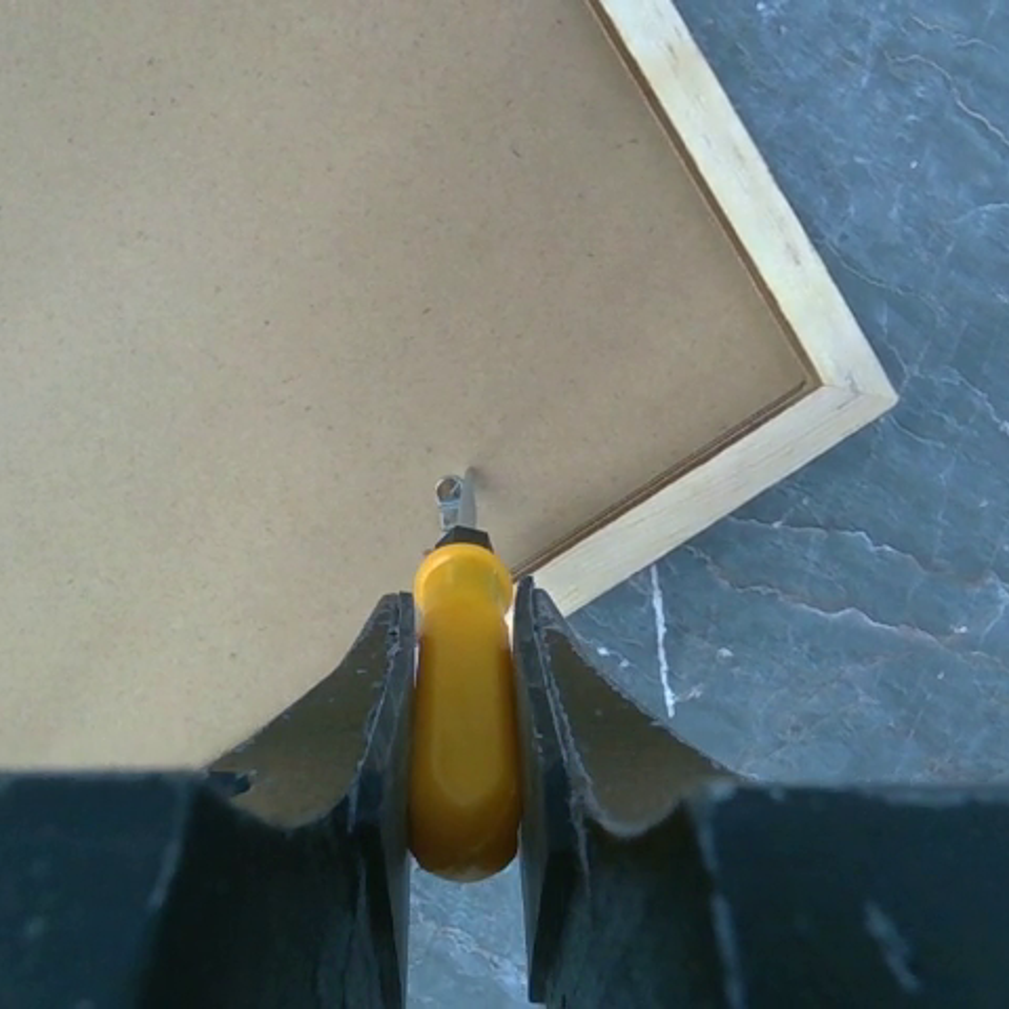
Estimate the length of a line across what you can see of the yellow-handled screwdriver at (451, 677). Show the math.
True span ≈ 1.1 cm
Opposite edges: (417, 677), (513, 677)
Span in pixels = 513 - 417 = 96 px
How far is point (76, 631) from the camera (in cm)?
24.7
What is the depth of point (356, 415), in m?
0.241
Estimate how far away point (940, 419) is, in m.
0.252
